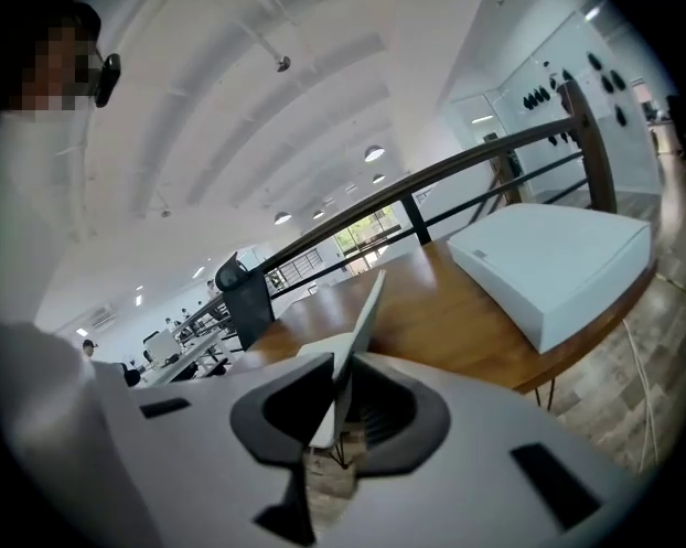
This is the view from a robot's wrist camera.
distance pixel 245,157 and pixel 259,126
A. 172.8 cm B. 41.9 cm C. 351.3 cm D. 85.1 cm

D

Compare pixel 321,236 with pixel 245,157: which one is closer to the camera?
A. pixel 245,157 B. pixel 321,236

B

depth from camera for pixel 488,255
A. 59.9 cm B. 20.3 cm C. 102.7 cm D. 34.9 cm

B

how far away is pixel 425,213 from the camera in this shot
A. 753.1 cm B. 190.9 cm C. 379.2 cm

B

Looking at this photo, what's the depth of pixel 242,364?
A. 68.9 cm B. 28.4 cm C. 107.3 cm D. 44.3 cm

D

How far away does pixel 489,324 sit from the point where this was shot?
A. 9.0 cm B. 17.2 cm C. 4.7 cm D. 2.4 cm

B

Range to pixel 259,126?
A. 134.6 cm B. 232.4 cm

B

